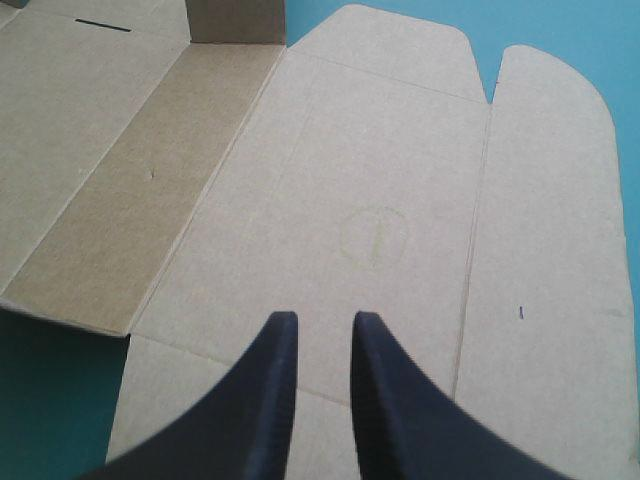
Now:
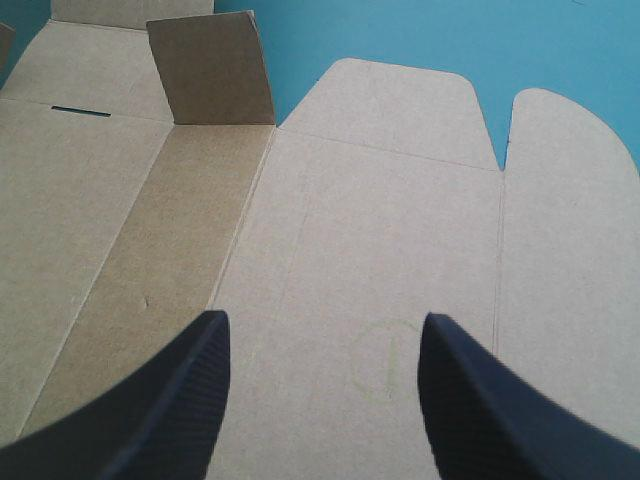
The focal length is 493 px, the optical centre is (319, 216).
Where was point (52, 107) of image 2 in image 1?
[76, 20]
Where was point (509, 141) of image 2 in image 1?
[497, 82]
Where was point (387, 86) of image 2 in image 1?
[391, 30]
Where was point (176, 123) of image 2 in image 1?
[192, 42]
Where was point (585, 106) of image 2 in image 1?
[567, 62]
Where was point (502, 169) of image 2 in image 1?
[489, 102]
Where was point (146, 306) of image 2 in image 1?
[151, 178]
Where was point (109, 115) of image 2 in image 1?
[129, 30]
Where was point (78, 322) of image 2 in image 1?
[84, 186]
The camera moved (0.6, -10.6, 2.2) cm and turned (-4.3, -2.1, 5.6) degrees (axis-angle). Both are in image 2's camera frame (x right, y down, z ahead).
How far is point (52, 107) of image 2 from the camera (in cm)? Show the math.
Match in image 1: (76, 20)
Lens distortion: small
Corrected for the turn = (76, 20) rotated by (4.3, 2.1, -5.6) degrees = (71, 4)
Disparity in y = 4 - 107 = -103 px
Pixels from centre = 4 - 216 = -212 px
Depth = (focal length · move down - pixels from centre · move ahead) / disparity = (493 · (-10.6) - (-212) · 2.2) / (-103) = (-5225.8 - (-466.4)) / (-103) = -4759.4 / (-103) = 46.2 cm
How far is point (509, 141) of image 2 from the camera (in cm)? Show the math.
Match in image 1: (497, 82)
Lens distortion: small
Corrected for the turn = (497, 82) rotated by (4.3, 2.1, -5.6) degrees = (506, 21)
Disparity in y = 21 - 141 = -120 px
Pixels from centre = 21 - 216 = -195 px
Depth = (focal length · move down - pixels from centre · move ahead) / disparity = (493 · (-10.6) - (-195) · 2.2) / (-120) = (-5225.8 - (-429)) / (-120) = -4796.8 / (-120) = 40.0 cm
